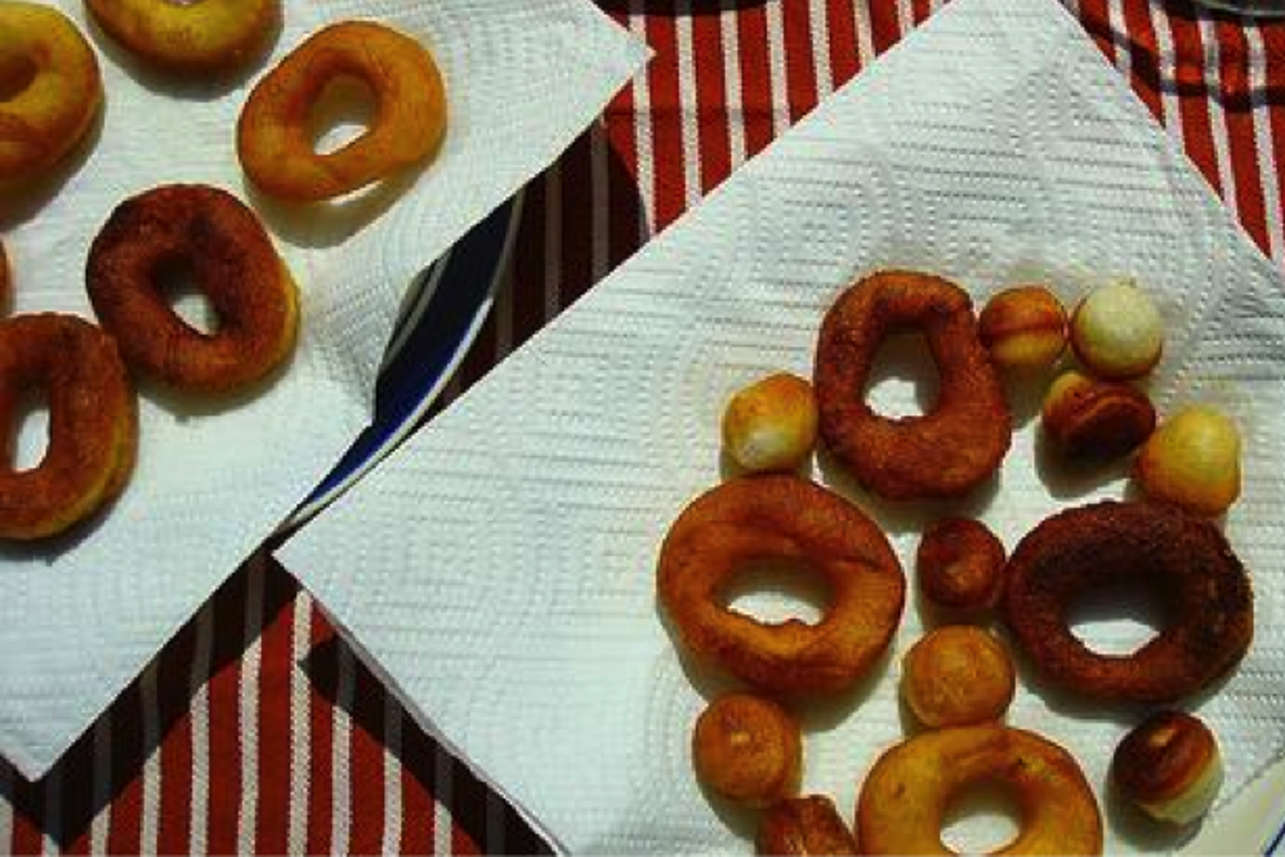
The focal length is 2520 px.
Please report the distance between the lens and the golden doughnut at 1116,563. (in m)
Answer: Around 0.783 m.
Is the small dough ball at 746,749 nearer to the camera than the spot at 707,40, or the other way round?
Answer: The small dough ball at 746,749.
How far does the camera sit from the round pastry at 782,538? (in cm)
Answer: Around 77.9 cm.
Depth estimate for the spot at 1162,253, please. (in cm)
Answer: Around 80.5 cm.
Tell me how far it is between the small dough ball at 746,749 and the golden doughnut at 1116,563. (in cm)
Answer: Around 13.0 cm.
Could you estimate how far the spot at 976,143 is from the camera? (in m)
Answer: Around 0.803 m.
